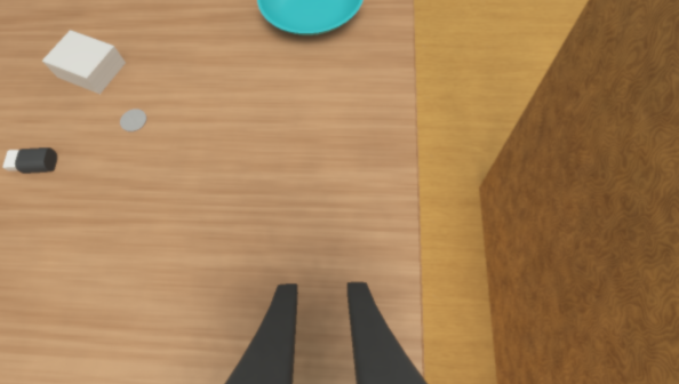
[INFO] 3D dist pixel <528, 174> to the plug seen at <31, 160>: 73.0 cm
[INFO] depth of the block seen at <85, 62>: 39.9 cm
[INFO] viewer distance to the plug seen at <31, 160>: 36.4 cm
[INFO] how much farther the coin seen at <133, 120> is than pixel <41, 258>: 5.4 cm
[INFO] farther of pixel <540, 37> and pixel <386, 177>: pixel <540, 37>
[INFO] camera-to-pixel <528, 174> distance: 77.5 cm
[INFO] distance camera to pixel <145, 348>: 30.8 cm
